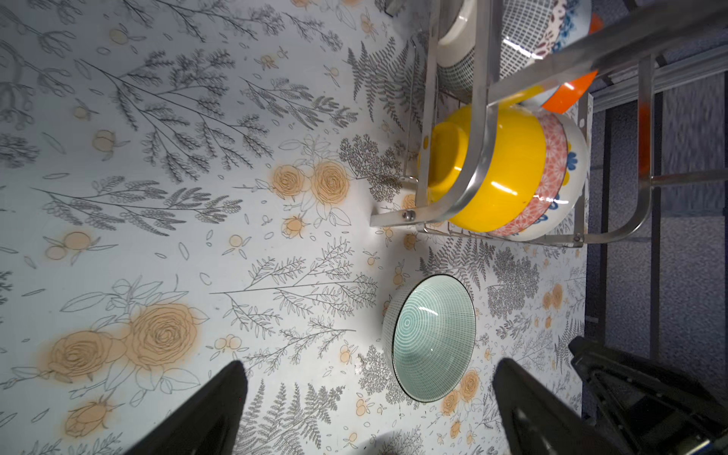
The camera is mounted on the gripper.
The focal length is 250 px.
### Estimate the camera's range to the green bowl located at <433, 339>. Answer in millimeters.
Roughly 311mm from the viewpoint.

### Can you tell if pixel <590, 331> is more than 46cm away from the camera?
yes

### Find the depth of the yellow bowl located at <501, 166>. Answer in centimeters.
Looks like 19.0cm.

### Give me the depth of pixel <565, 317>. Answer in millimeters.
It's roughly 527mm from the lens.

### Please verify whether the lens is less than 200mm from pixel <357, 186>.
no

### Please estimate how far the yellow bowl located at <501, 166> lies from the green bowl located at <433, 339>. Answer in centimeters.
Around 21.0cm, point to point.

